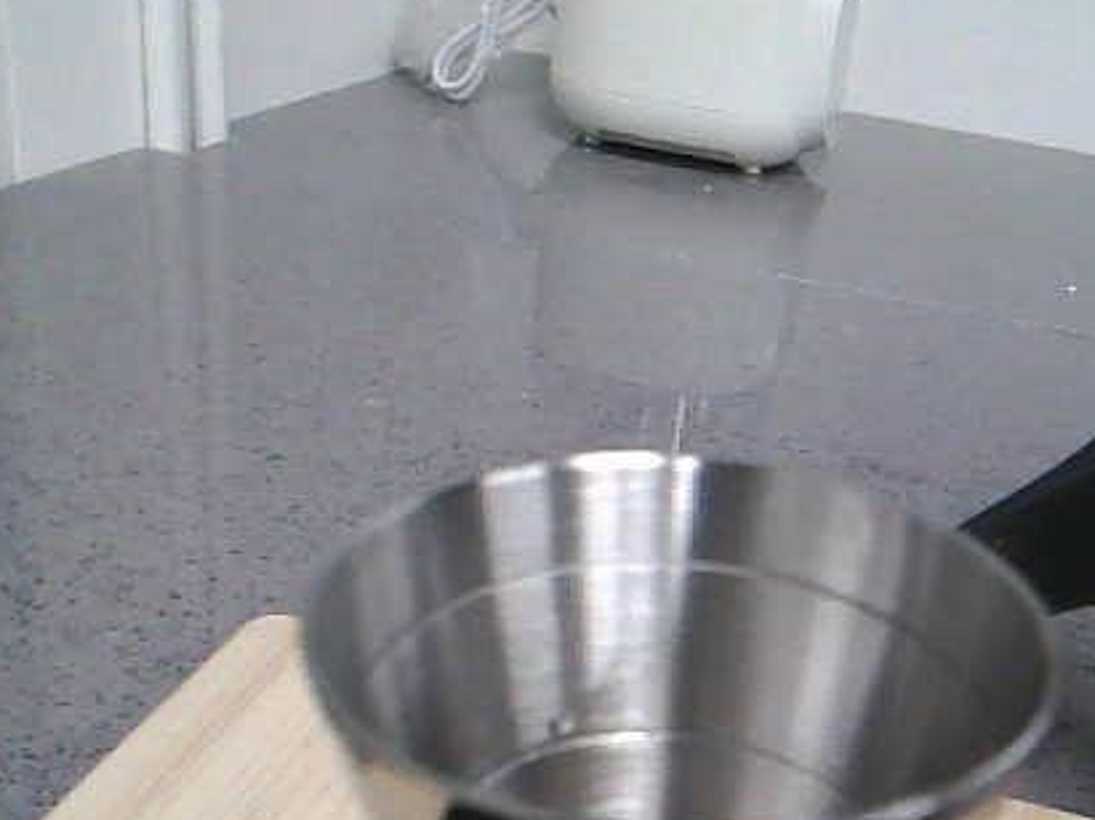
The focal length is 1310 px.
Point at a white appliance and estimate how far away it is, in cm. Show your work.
Position in the image: (723, 73)
Edge pixels: (552, 75), (843, 75)
Apparent size = 843 − 552 = 291 px
Physical size ≈ 20.7 cm
Distance from the camera = focal length × physical size / apparent size = 1310 × 20.7 / 291 = 93.2 cm
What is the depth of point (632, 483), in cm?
10.3
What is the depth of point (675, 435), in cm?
51.8
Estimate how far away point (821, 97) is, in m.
0.933
